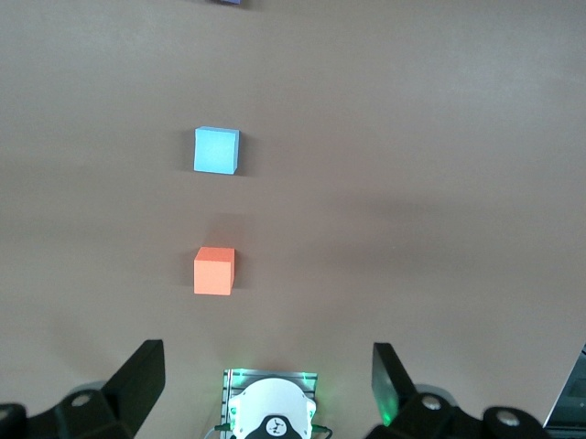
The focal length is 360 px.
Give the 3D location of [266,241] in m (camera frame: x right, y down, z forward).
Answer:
(-0.051, 0.038, 0.640)

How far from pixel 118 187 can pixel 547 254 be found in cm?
80.2

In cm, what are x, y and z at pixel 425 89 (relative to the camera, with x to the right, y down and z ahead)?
(21.0, -21.3, 56.8)

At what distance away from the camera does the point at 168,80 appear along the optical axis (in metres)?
0.54

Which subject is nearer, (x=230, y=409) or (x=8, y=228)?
(x=8, y=228)

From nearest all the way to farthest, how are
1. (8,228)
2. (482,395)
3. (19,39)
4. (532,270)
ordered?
1. (19,39)
2. (8,228)
3. (532,270)
4. (482,395)

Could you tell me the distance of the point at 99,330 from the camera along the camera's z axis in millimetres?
681

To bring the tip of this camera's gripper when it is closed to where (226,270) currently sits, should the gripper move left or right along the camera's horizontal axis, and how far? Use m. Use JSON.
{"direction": "left", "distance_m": 0.103}

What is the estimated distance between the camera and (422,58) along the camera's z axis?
55.2 centimetres

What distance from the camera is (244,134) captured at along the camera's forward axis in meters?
0.58

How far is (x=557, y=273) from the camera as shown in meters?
0.70

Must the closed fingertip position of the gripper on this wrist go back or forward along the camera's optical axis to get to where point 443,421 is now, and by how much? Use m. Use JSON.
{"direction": "back", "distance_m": 0.067}

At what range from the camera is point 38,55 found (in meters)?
0.52

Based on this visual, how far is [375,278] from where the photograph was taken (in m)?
0.68

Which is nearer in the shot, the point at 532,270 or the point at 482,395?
the point at 532,270

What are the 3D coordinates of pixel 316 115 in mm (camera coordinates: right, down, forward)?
(34, -170, 572)

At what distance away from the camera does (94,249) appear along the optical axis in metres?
0.62

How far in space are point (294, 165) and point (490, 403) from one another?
2.347ft

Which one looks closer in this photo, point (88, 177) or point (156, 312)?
point (88, 177)

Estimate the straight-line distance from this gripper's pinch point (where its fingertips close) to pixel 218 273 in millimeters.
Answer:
442

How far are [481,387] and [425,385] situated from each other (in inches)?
5.15

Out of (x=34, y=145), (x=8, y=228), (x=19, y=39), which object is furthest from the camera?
(x=8, y=228)

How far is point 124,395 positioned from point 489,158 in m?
0.66

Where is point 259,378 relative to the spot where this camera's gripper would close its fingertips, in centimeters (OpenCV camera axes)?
(-6.5, 27.3, 58.2)

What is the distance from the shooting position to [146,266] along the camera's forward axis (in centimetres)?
64.2

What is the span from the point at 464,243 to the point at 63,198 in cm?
71.8

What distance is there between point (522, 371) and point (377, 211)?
1.714 ft
